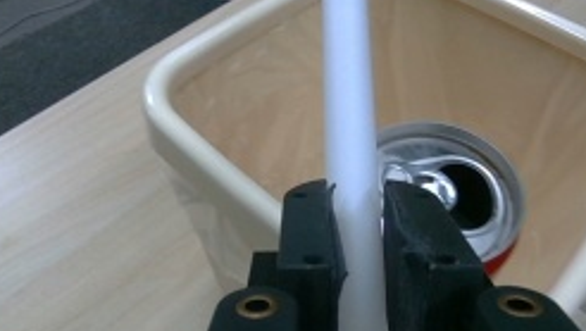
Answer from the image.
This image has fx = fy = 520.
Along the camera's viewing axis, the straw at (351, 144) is 11.4 cm out.
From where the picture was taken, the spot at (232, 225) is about 16.7 cm away.
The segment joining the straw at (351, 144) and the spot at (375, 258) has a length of 2.8 cm.
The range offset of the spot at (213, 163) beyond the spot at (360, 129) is 4.4 cm.
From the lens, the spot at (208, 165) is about 16.0 cm away.
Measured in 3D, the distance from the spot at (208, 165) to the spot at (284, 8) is 9.3 cm.
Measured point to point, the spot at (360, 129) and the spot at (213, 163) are 5.9 cm apart.
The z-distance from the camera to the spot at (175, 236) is 32.0 cm.
